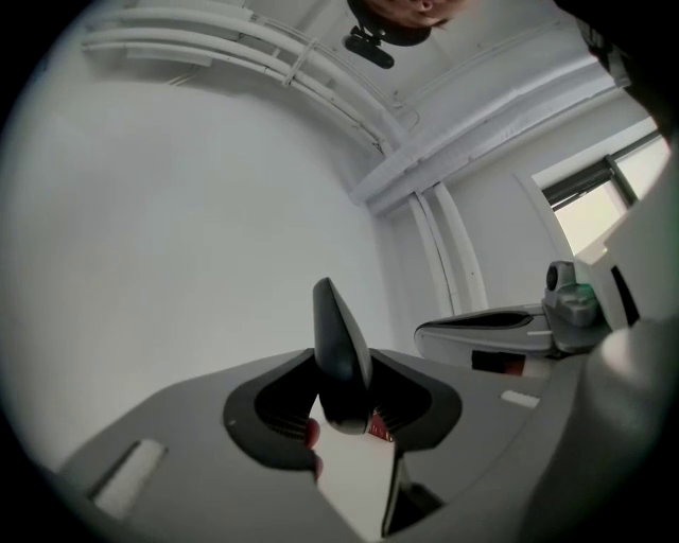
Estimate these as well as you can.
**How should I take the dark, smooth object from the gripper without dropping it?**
Support it with one hand before the jaws are opened.

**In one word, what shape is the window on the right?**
Rectangular

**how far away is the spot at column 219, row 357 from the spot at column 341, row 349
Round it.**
Around 52 cm.

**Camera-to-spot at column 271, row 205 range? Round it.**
66 cm or so.

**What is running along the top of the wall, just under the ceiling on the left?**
Long white pipes

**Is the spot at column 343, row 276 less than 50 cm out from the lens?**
No.

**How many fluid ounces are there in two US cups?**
There are 16 US fluid ounces in two US cups.

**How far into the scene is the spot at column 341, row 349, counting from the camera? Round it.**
9 cm.

